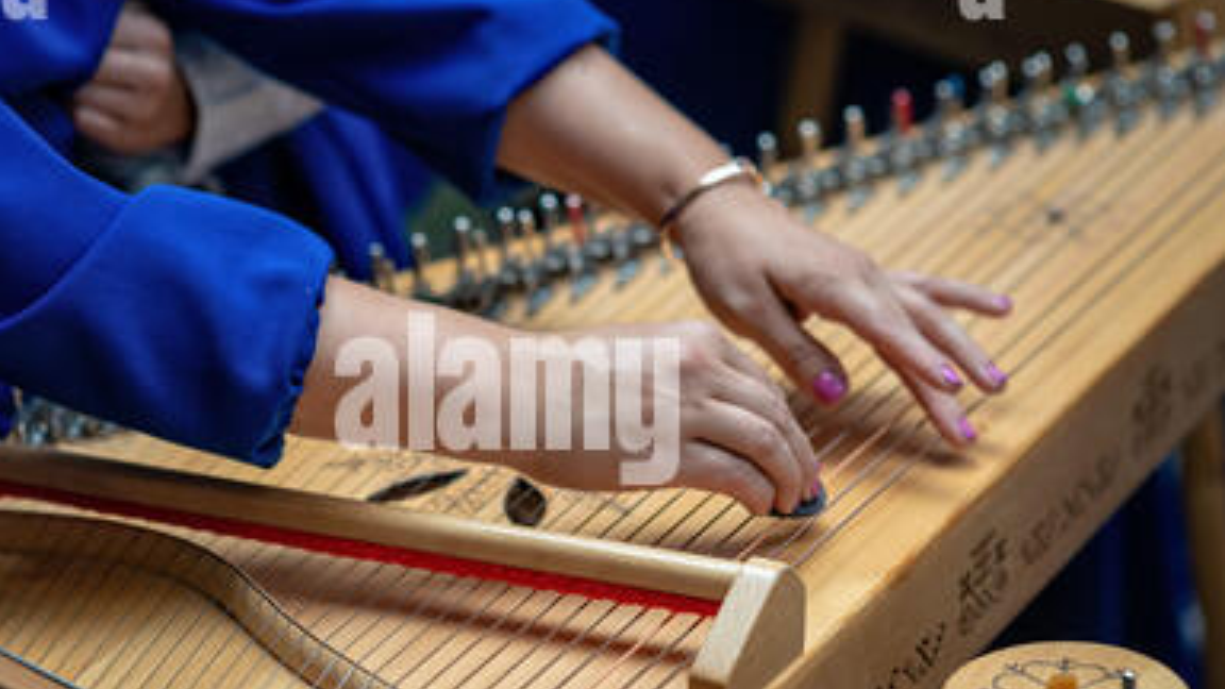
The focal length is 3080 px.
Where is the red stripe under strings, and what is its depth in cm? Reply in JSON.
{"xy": [339, 543], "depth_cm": 126.3}
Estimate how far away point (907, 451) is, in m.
1.346
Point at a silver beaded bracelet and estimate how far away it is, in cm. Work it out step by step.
Pixel: (712, 183)
Edges: (658, 221), (751, 164)
Apparent span = √((751 - 658)² + (221 - 164)²) = 109 px
True span ≈ 5.1 cm
Depth = focal length × true span / apparent span = 3080 × 5.1 / 109 = 144.1 cm
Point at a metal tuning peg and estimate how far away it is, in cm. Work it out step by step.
Pixel: (808, 167)
Edges: (808, 119), (808, 218)
Apparent span = 218 - 119 = 99 px
True span ≈ 5.1 cm
Depth = focal length × true span / apparent span = 3080 × 5.1 / 99 = 158.7 cm
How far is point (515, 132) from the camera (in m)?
1.498
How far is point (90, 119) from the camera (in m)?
1.487
